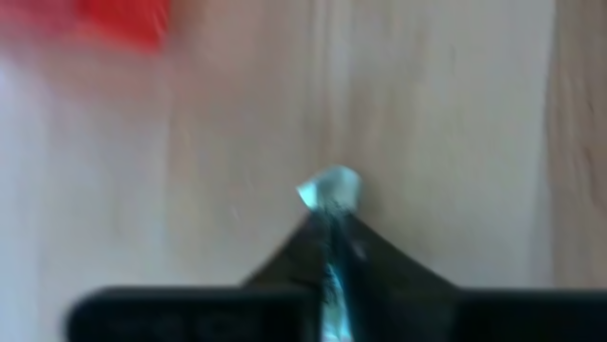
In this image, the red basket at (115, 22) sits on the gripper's left.
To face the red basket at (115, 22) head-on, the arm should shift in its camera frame up.
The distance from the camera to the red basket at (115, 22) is 10.6 centimetres.
